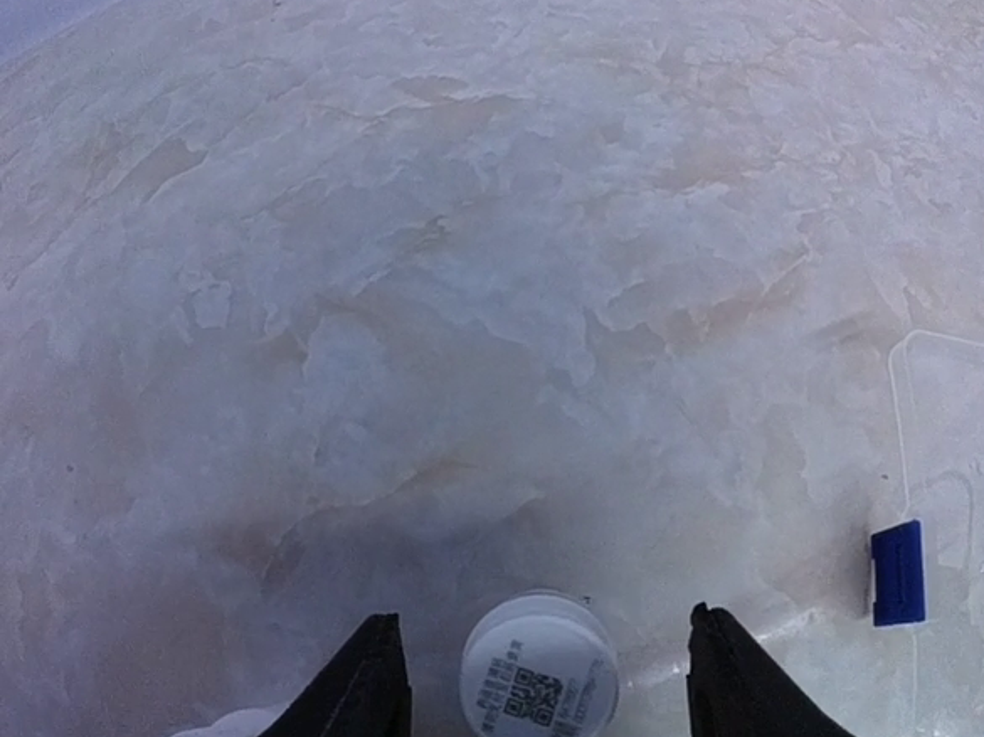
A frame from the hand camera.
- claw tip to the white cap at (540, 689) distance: 0.013 meters
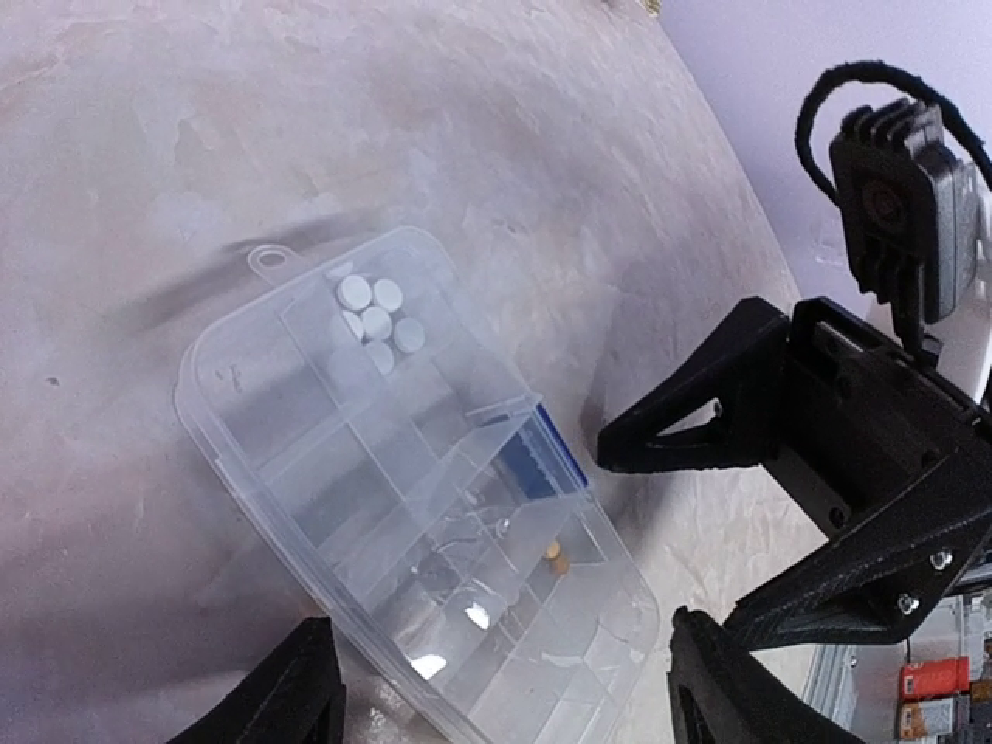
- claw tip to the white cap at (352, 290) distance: 0.086 meters
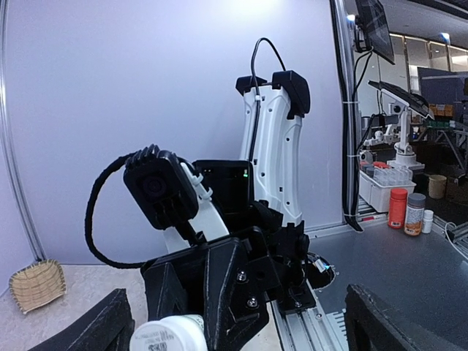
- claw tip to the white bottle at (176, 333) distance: 0.027 meters
